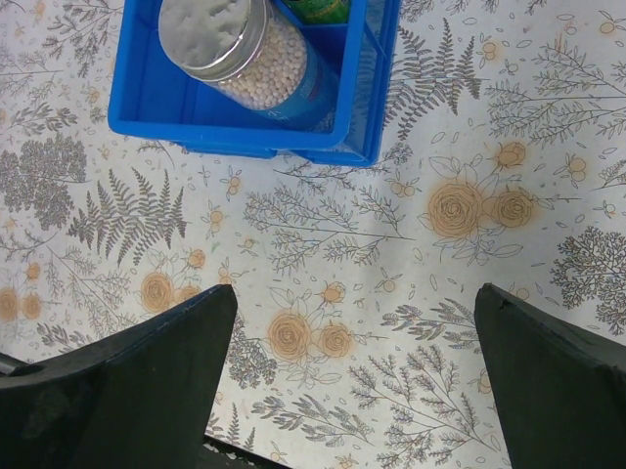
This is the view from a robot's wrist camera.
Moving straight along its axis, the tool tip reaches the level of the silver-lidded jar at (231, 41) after 12.2 cm.
